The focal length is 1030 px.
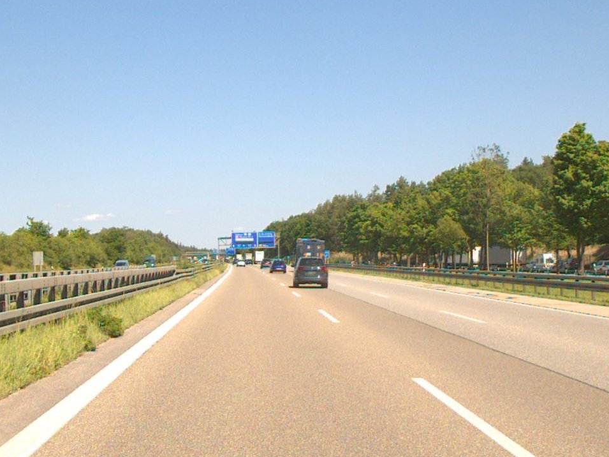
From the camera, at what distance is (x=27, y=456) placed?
760cm

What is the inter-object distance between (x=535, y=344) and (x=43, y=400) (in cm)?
1011

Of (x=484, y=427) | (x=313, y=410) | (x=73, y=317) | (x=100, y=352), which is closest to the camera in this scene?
(x=484, y=427)

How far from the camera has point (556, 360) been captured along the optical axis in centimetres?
1526

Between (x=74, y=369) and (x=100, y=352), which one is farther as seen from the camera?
(x=100, y=352)

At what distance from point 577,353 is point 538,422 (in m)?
7.25

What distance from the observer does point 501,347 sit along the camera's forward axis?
686 inches

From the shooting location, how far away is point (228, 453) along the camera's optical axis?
25.9 ft

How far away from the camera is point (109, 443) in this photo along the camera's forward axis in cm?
811

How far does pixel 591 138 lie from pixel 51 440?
68063mm

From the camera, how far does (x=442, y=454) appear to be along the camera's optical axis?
790 centimetres

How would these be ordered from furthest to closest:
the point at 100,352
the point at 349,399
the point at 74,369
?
the point at 100,352 → the point at 74,369 → the point at 349,399

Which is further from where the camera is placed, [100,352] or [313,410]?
[100,352]

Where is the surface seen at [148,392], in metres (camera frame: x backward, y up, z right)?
(-11.29, -1.73, -1.72)

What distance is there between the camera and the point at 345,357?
15.5m

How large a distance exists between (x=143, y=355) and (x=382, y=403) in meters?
5.97

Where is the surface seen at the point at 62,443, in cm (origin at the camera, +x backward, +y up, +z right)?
(-819, -164, -195)

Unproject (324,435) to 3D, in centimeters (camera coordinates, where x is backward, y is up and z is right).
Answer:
(-872, -168, 17)

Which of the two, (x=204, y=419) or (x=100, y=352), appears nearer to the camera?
(x=204, y=419)

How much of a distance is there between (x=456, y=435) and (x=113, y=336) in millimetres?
11723

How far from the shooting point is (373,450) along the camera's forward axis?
26.3 feet

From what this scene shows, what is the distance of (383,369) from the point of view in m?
14.0

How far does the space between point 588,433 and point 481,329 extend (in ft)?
43.0
